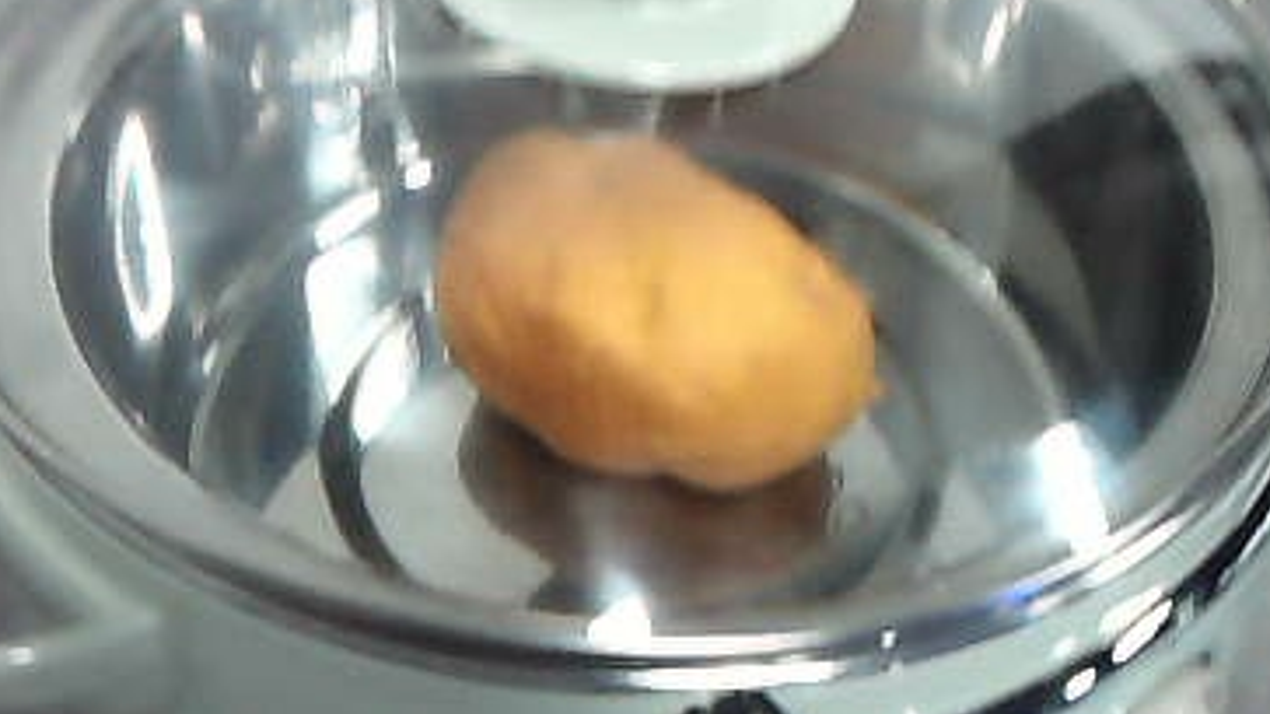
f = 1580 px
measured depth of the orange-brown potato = 31 cm
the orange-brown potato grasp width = 6 cm
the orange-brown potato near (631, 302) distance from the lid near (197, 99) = 10 cm
